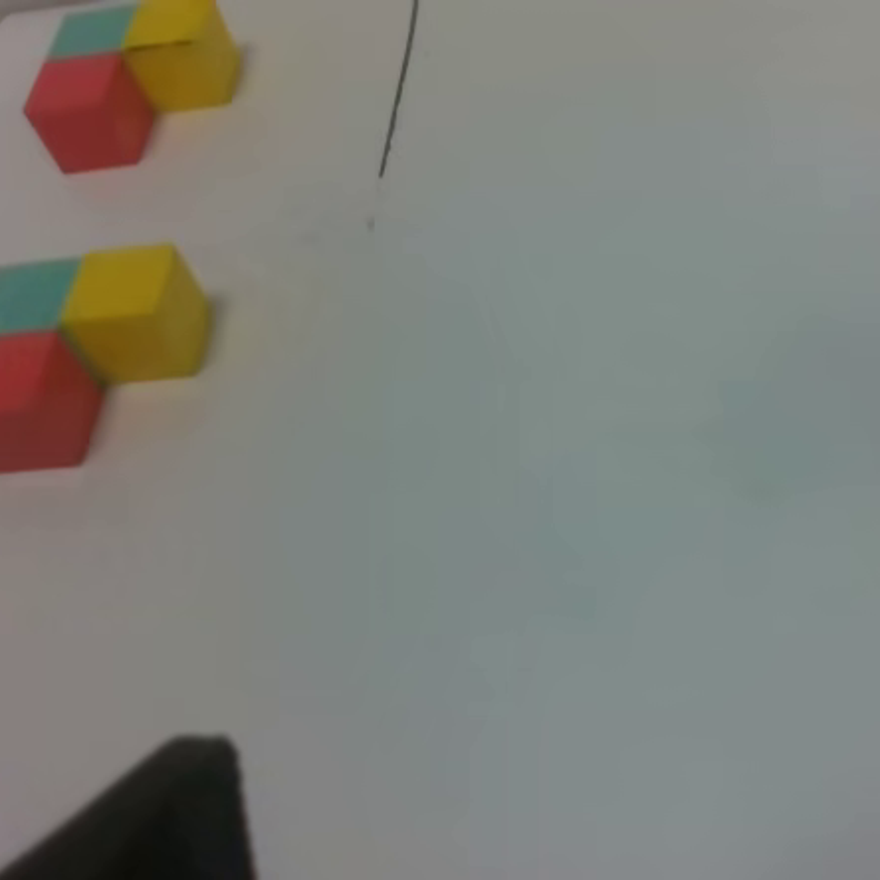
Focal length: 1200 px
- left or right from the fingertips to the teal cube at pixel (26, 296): left
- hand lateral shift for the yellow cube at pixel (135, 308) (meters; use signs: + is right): -0.16
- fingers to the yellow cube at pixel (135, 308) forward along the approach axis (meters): 0.33
